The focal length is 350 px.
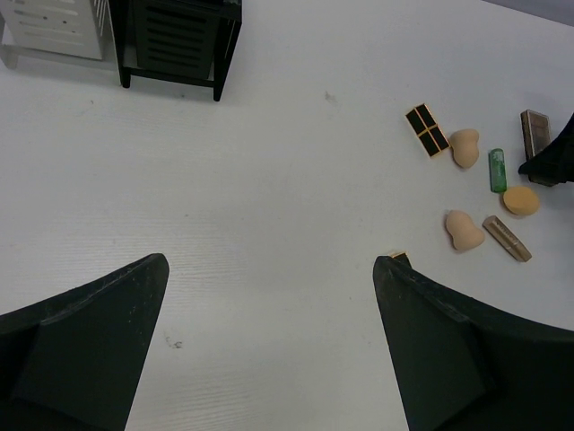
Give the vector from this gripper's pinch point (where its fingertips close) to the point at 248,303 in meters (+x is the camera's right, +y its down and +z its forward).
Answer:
(-0.031, 0.071, 0.222)

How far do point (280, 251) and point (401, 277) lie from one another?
0.282 meters

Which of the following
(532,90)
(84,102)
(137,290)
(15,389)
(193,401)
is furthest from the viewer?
(532,90)

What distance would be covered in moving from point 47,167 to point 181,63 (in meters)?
0.170

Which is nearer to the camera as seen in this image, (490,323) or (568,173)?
(490,323)

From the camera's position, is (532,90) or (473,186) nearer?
(473,186)

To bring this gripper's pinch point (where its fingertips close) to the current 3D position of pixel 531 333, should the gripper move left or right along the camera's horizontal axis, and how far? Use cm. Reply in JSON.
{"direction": "right", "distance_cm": 5.2}

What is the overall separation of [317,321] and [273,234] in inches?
4.26

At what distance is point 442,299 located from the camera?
0.305 ft

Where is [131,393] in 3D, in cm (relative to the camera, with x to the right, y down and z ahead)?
(-5.1, 5.8, 11.6)

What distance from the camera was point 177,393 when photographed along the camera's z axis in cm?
33.0

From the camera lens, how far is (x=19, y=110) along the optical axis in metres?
0.347

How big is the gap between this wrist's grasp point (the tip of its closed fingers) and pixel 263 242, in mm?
244

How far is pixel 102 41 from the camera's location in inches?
13.43

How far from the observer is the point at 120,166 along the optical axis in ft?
1.194

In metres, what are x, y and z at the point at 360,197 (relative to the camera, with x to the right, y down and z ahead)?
(0.099, -0.030, 0.447)

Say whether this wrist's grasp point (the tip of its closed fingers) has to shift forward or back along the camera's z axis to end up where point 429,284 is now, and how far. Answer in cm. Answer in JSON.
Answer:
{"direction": "back", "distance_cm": 4.4}

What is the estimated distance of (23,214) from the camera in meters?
0.326

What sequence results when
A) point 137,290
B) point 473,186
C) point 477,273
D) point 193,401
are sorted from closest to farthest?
point 137,290
point 193,401
point 477,273
point 473,186

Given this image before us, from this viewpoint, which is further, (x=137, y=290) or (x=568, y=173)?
(x=568, y=173)

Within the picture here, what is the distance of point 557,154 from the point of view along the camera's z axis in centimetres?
49.6

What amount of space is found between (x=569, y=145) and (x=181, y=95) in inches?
20.30

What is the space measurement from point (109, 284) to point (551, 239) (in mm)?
638

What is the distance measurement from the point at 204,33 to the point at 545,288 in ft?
1.856

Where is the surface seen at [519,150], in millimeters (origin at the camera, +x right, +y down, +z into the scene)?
(385, -115, 565)

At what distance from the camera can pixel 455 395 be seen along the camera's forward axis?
0.264 feet

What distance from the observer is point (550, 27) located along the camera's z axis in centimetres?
68.0
